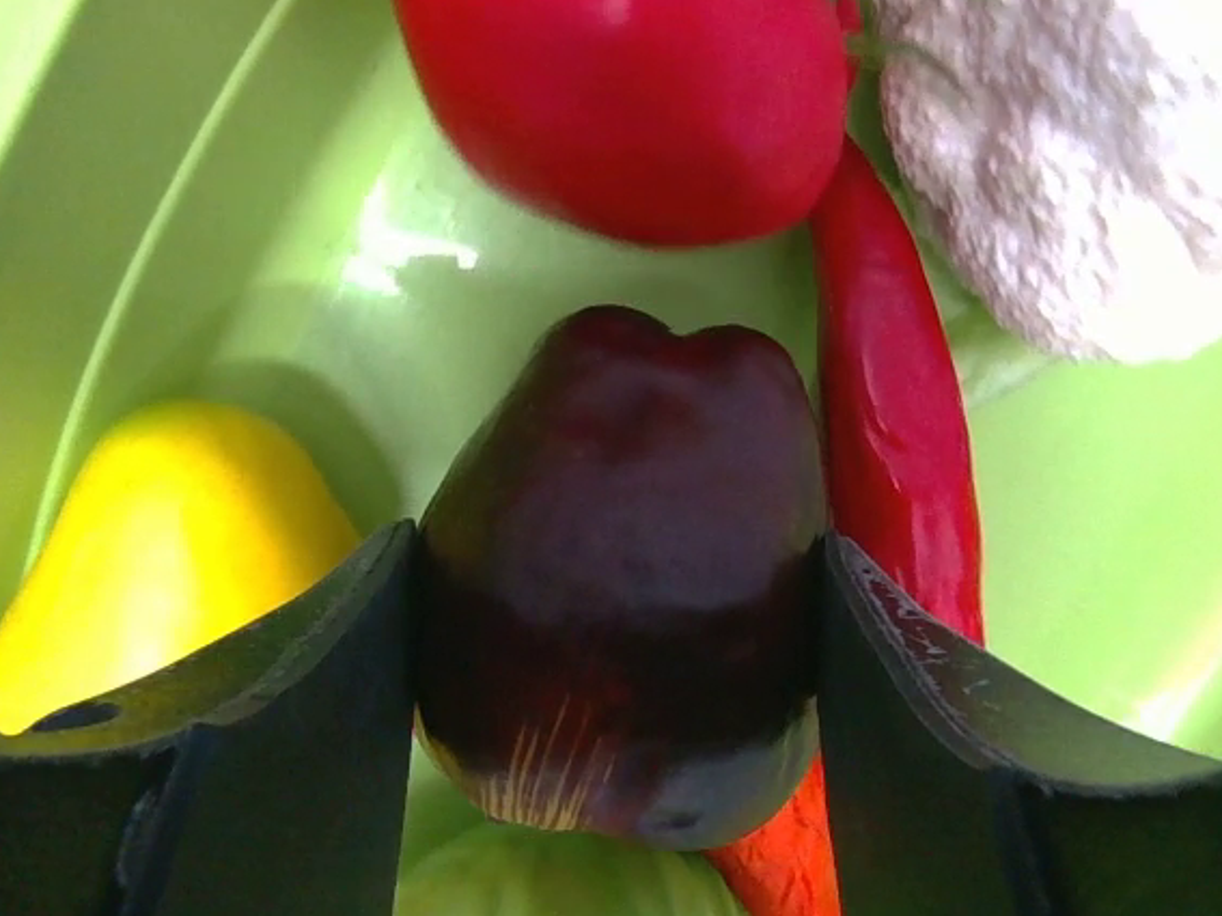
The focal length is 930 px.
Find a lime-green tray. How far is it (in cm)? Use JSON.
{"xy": [188, 220], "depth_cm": 14.5}
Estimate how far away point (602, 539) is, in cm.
12.2
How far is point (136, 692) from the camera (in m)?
0.082
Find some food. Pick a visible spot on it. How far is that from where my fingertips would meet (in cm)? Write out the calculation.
Where the fingertips would meet: pixel (633, 552), depth ≈ 14.9 cm
Food: pixel (626, 514), depth ≈ 12.4 cm
Forward = object depth - fingertip depth = 12.4 - 14.9 = -2.5 cm
Right of the fingertips ≈ 0.0 cm
Down from the fingertips ≈ -0.8 cm
Straight-line distance = √(forward² + right² + down²) = √((-2.5)² + 0.0² + (-0.8)²) = 2.6 cm
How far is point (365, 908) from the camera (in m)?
0.103
